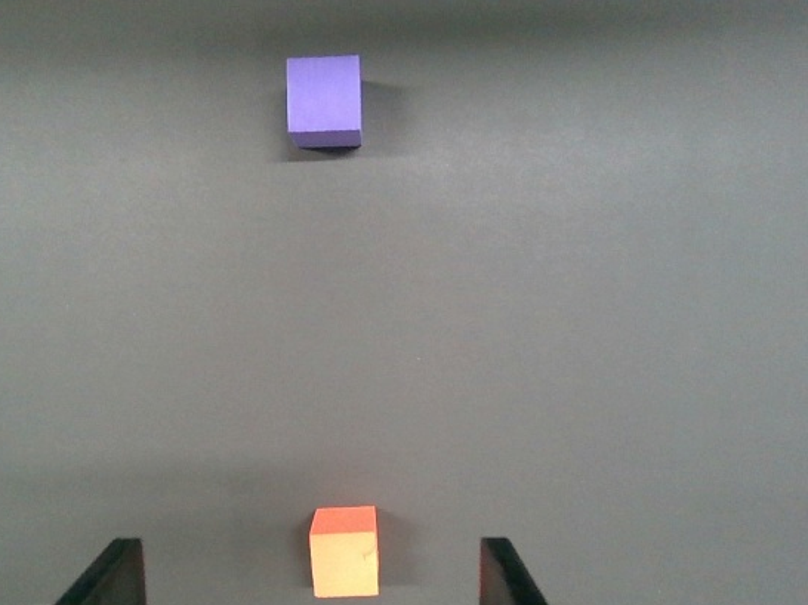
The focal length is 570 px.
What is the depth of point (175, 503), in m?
0.592
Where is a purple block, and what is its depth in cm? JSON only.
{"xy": [324, 99], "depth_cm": 48.1}
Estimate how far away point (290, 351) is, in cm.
56.4
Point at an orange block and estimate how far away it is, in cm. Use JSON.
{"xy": [345, 553], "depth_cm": 53.5}
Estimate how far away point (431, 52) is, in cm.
52.1
